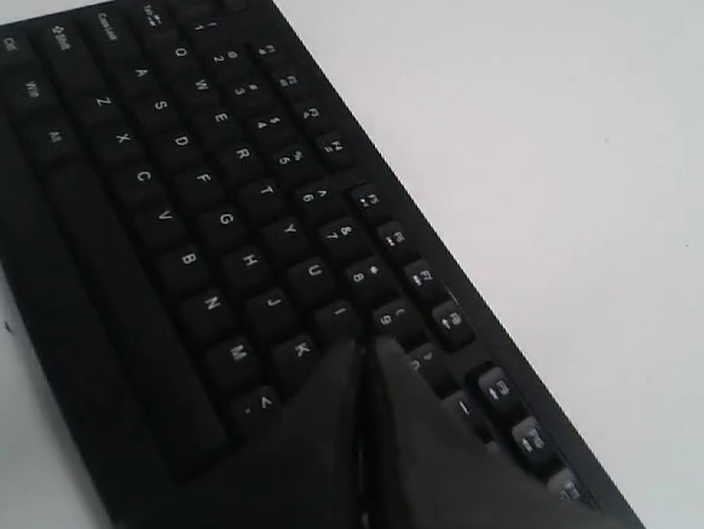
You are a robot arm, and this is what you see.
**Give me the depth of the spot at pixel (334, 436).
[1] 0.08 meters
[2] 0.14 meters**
1

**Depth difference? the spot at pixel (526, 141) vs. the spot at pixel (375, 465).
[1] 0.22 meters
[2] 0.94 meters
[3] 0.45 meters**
1

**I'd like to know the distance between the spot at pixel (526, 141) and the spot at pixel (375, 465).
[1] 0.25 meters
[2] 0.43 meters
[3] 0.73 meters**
1

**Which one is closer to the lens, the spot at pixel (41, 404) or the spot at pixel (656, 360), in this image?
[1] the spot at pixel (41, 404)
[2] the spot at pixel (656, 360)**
1

